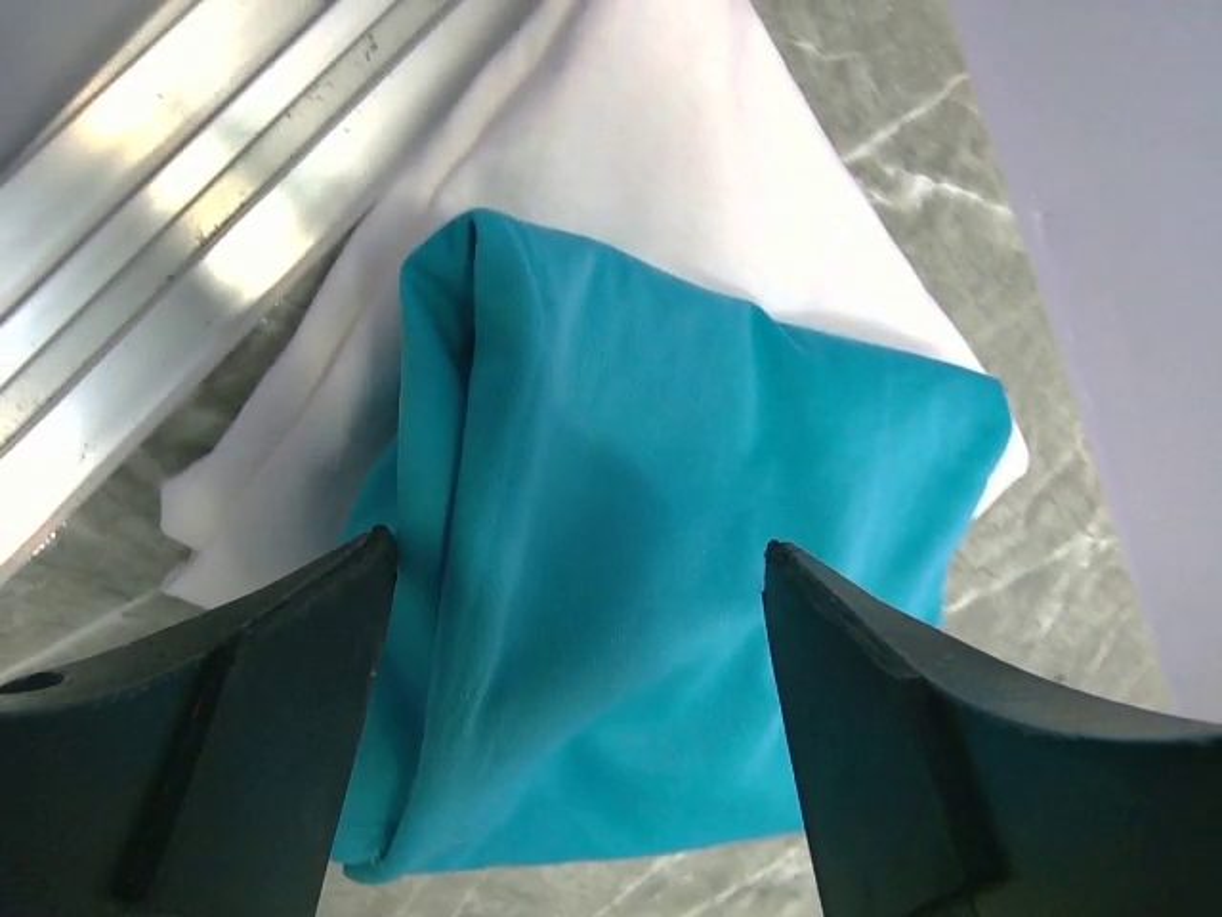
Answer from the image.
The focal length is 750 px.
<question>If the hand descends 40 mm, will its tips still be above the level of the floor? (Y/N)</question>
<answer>Y</answer>
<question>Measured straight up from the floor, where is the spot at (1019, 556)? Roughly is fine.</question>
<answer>0 mm</answer>
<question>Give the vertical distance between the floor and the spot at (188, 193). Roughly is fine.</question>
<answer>0 mm</answer>
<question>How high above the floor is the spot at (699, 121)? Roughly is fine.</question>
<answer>19 mm</answer>
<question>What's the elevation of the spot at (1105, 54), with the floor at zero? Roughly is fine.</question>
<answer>44 mm</answer>
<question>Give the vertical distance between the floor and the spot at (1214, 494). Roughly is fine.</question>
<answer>57 mm</answer>
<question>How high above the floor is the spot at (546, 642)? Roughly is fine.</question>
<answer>69 mm</answer>
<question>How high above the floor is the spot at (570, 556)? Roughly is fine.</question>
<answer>63 mm</answer>
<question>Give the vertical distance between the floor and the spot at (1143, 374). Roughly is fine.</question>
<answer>33 mm</answer>
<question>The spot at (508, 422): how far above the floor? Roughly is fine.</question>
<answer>67 mm</answer>
